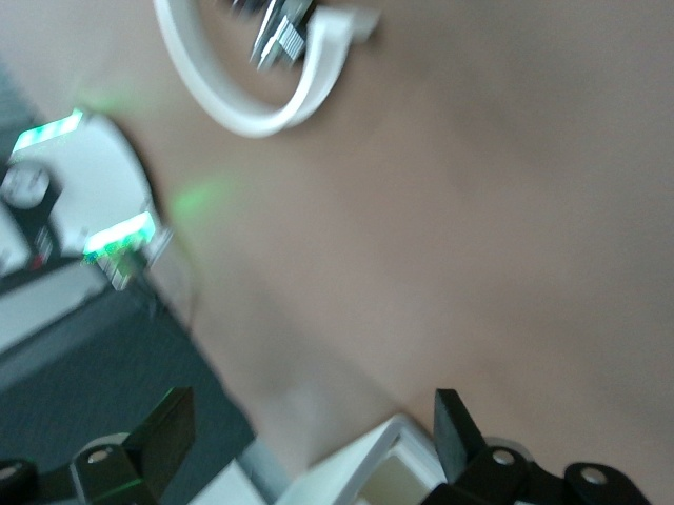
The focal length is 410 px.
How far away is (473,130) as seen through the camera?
0.215 m

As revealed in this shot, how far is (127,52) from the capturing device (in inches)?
15.58

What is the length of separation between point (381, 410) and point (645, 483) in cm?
22.1

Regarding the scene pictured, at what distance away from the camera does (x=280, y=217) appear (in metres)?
0.365

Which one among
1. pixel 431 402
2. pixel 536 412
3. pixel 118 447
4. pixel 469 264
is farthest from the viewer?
pixel 431 402

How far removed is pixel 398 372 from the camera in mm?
365

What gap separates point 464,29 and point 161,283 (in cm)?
61.2

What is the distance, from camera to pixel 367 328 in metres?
0.363

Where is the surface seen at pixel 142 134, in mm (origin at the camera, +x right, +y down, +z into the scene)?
(-223, -139, 458)

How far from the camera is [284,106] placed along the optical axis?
0.295m

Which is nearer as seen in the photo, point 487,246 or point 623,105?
point 623,105

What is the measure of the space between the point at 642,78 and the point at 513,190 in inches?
2.84

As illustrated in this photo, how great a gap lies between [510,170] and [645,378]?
135 millimetres

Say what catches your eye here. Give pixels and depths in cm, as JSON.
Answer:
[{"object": "cabinet", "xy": [383, 463], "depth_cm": 37.1}]

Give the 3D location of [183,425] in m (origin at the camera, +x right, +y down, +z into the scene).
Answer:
(-0.055, 0.059, 0.141)

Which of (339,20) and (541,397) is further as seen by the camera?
(541,397)

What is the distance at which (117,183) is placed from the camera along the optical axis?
1.566 feet

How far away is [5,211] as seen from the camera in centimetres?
40.9
